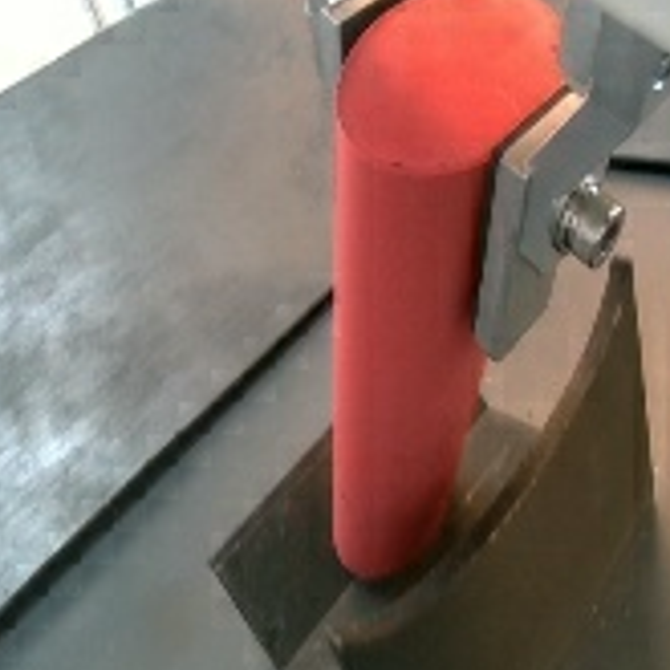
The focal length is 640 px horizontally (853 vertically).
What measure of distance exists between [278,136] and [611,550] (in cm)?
30.5

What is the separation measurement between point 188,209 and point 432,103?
0.964 ft

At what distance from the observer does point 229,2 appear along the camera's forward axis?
1.518 ft

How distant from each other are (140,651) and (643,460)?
0.209 meters

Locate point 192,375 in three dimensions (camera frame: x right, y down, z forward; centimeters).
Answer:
(-7.9, 1.7, 36.8)

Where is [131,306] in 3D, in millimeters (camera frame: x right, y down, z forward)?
(-115, -12, 375)

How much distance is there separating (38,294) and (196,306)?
0.278 feet

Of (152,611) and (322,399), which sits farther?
(322,399)

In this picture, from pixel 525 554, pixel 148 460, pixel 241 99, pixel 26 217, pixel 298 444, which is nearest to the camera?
pixel 525 554

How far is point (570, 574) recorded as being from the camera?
0.612ft

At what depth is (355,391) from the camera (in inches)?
6.68

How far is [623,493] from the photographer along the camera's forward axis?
20.1 cm

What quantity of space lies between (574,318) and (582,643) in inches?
5.49

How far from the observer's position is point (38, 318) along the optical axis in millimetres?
363

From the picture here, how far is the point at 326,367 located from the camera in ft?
1.178

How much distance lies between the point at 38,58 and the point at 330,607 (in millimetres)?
416

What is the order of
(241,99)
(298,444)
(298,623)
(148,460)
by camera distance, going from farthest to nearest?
(241,99)
(148,460)
(298,444)
(298,623)

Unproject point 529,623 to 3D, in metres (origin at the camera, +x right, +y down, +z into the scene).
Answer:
(0.056, 0.062, 0.176)

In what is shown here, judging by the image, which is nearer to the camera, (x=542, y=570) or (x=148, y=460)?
(x=542, y=570)

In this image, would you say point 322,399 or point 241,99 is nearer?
point 322,399

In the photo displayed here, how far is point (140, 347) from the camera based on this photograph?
14.47 inches

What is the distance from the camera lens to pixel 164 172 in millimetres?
408

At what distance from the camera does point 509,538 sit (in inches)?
6.41
